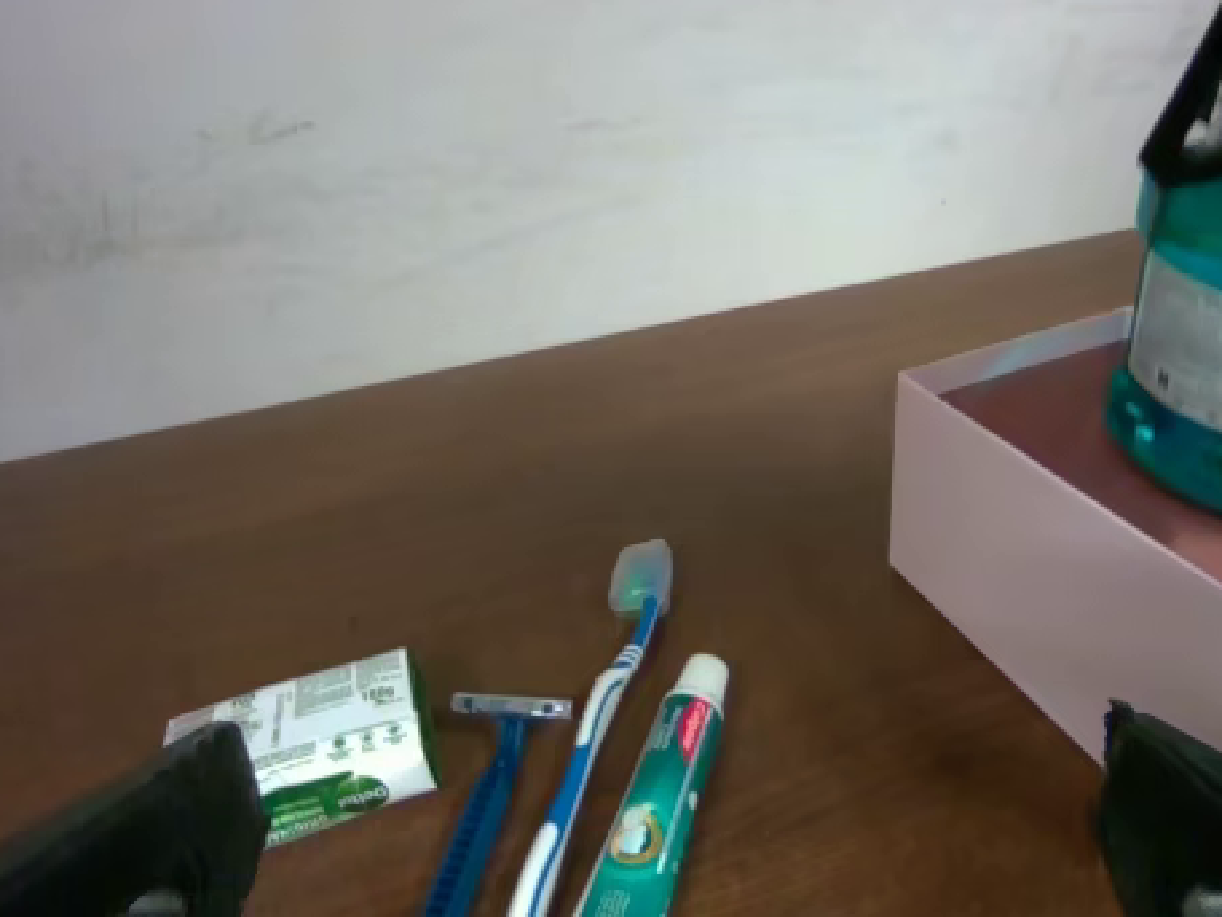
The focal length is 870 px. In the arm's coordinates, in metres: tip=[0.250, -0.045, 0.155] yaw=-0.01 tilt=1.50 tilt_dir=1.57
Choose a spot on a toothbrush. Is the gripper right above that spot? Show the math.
Toothbrush: at (644, 561)
Going straight down, the gripper lands: below the image
Gap right in the image ≈ -0.030 m
Gap up in the image ≈ 0.238 m
Image right, in the arm's axes = (cos(yaw), sin(yaw)) = (cos(-0.01), sin(-0.01)) = (1.000, -0.010)
Image up, in the arm's axes = (-sin(yaw), cos(yaw)) = (0.010, 1.000)
Move = gap right × image right + gap up × image up = -0.030 × (1.000, -0.010) + 0.238 × (0.010, 1.000) = (-0.028, 0.238) m
Goal = tip + move = (0.250, -0.045) + (-0.028, 0.238) = (0.222, 0.193) m
Length of the move = √((-0.028)² + 0.238²) = 0.240 m
Lined up (within 0.02 m)? 0.240 ≥ 0.02, so no
